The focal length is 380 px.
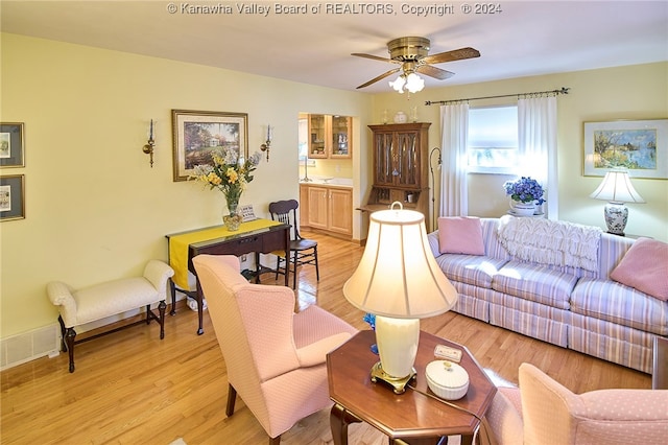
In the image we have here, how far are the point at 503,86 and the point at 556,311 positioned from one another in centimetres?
305

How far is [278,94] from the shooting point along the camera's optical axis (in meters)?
4.69

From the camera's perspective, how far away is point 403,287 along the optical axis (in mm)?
1358

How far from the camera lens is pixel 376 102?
6.32m

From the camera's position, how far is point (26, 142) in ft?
9.47

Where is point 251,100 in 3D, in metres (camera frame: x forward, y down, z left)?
(4.40, -1.43, 0.97)

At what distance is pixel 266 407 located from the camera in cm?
188

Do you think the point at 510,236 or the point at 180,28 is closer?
the point at 180,28

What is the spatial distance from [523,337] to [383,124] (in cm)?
382

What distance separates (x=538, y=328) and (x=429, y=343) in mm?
1872

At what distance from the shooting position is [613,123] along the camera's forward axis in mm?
4066

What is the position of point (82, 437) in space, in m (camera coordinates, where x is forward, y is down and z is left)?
(2.20, 1.25, 1.47)

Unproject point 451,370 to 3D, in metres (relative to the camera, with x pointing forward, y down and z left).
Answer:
(1.53, 0.60, -0.48)

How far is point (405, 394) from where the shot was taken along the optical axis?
59.1 inches

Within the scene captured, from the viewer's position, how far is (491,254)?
3.97 meters

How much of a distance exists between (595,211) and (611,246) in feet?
3.84

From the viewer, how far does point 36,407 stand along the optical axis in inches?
96.4

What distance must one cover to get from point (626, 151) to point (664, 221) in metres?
0.82

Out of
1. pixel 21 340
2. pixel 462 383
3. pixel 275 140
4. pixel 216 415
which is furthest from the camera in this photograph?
pixel 275 140

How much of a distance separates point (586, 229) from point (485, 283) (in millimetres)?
1073

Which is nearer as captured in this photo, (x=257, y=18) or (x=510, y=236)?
(x=257, y=18)

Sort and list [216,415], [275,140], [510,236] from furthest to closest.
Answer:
[275,140], [510,236], [216,415]
